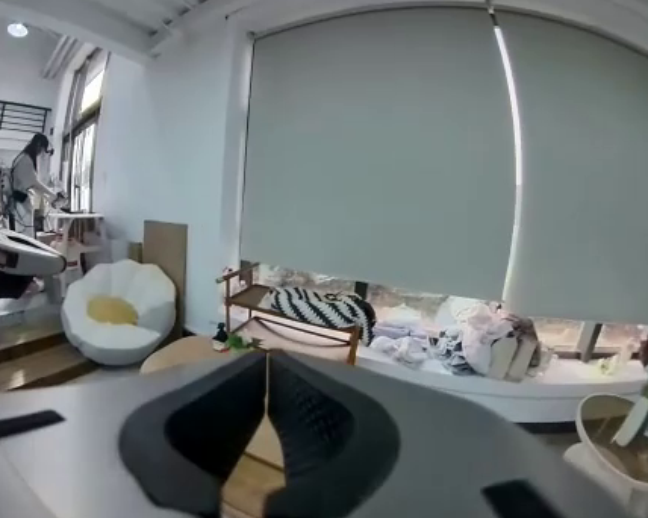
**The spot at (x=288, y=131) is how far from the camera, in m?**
1.372

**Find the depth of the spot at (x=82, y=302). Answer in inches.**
43.7

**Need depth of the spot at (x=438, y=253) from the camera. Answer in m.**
1.253

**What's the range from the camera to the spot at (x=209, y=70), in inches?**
48.9

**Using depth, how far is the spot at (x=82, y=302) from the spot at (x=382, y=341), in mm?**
2112

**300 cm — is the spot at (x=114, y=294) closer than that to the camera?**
yes

